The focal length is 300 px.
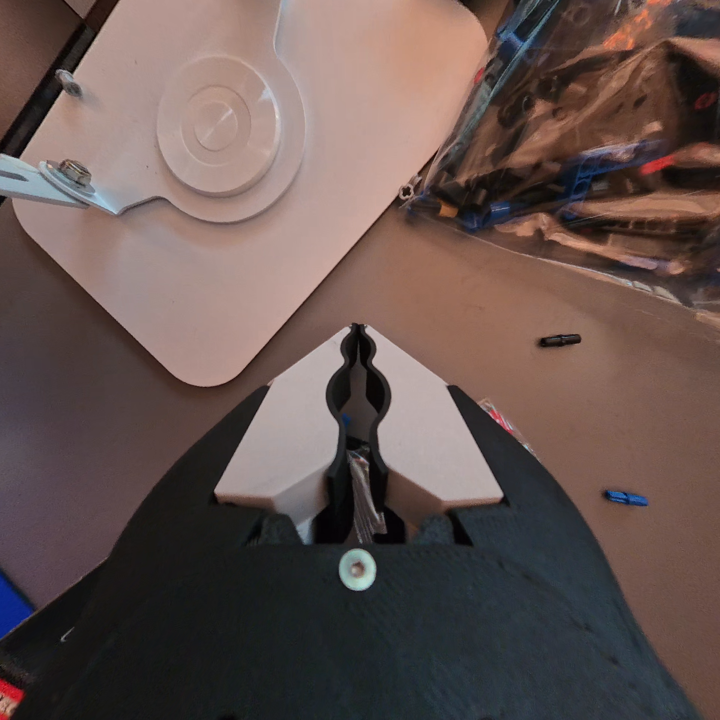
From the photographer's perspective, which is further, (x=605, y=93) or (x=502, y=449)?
(x=605, y=93)

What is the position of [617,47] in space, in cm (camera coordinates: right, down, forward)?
(9.9, -12.0, 11.6)

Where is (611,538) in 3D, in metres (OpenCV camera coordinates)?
(0.129, 0.092, 0.155)

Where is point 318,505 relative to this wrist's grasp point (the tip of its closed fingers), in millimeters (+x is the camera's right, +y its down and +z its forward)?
(-10, 50, -80)

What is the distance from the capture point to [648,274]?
135mm

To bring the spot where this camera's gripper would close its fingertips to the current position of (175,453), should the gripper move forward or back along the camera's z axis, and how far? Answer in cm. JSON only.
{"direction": "forward", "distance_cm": 2.6}

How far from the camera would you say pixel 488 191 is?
13.0 cm

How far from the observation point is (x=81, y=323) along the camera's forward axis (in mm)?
176

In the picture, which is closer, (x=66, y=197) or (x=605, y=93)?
(x=605, y=93)

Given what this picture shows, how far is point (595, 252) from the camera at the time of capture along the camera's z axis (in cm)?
13.7

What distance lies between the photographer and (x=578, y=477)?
0.505 ft

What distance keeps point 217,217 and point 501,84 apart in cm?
13.9

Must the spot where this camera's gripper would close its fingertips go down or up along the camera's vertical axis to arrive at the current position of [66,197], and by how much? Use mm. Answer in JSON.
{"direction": "up", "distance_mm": 59}

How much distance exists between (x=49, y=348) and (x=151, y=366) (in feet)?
0.217

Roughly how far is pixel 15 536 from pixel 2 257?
0.578 feet

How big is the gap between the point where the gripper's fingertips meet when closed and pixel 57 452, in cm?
20.3

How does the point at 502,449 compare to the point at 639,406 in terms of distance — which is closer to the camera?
the point at 502,449

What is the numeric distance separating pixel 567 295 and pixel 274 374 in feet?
0.505

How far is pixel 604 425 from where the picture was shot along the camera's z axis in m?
0.150

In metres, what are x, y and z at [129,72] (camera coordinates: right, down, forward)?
(-0.118, -0.147, 0.154)

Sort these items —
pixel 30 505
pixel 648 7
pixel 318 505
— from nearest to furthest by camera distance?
pixel 318 505 → pixel 648 7 → pixel 30 505

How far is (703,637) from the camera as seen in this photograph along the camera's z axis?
0.154 metres

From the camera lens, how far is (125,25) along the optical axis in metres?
0.152

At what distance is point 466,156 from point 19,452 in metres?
0.301

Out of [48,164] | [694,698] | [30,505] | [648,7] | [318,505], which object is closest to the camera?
[318,505]

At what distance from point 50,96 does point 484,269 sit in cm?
25.2

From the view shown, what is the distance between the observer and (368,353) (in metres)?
0.122
